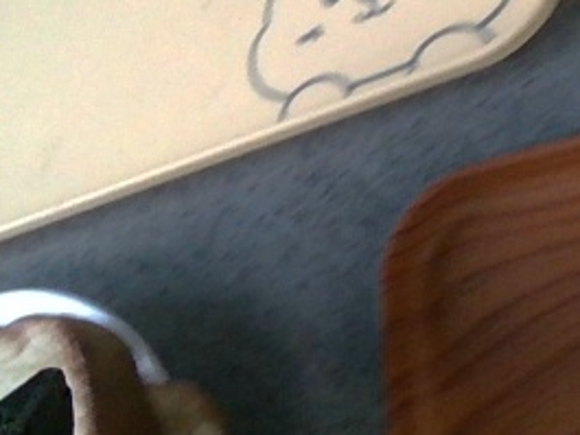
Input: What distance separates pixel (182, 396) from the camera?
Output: 228 mm.
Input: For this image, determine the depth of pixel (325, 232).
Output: 281 mm.
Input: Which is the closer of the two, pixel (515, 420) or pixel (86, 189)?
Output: Pixel (515, 420).
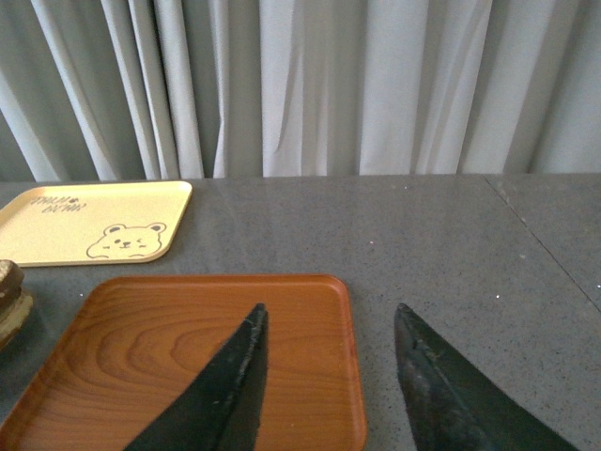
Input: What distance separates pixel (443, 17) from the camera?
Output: 549 mm.
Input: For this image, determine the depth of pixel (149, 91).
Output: 613 mm.
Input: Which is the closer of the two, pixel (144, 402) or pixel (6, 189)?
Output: Pixel (144, 402).
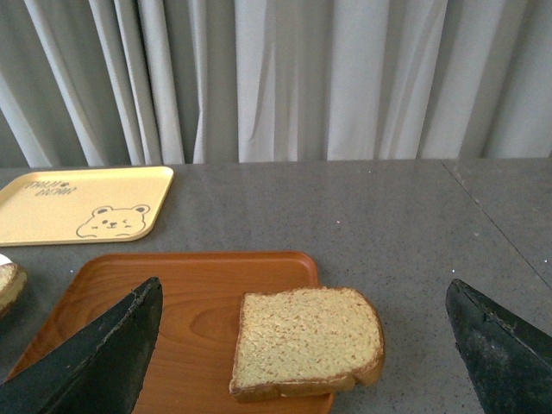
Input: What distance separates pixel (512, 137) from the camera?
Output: 686 mm.
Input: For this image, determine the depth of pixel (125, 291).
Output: 424 mm.
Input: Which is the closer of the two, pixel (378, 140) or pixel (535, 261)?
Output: Pixel (535, 261).
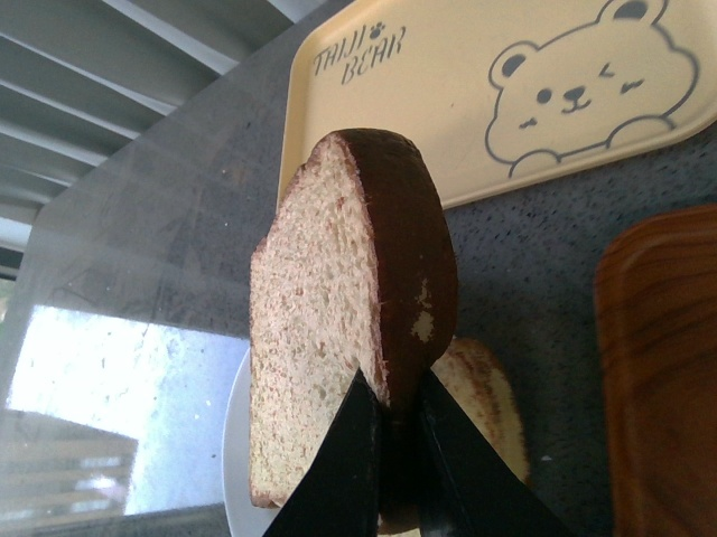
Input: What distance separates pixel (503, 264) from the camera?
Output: 243 mm.
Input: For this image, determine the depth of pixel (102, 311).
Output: 622 mm.
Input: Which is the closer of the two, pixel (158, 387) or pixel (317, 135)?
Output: Pixel (317, 135).
